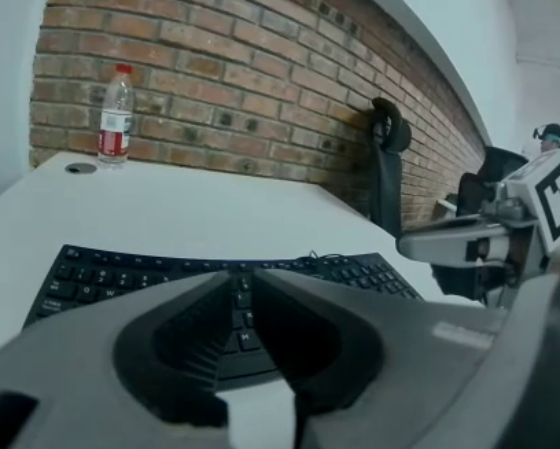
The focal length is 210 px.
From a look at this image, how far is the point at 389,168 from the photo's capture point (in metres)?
0.647

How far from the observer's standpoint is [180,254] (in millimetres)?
242

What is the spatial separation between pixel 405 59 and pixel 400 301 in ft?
3.431

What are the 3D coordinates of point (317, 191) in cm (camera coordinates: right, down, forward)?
(12.3, -10.3, 67.3)

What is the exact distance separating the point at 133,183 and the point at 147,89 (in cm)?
22.8

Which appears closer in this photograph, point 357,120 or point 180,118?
point 180,118

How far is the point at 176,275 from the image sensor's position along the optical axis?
0.603ft

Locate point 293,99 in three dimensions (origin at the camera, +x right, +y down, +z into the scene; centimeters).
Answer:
(5.0, -35.3, 53.1)

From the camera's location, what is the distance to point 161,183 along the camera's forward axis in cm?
37.0

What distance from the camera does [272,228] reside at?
378 mm

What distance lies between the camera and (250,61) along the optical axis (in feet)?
1.362

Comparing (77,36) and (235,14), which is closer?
(77,36)

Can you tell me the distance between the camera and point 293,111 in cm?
55.2

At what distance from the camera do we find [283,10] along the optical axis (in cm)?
37.2

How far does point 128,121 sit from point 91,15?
0.278 meters

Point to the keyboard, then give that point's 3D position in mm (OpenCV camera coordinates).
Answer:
(114,280), at (-138, 57, 147)

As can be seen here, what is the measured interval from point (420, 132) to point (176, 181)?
118.8cm

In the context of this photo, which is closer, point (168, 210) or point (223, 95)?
point (168, 210)
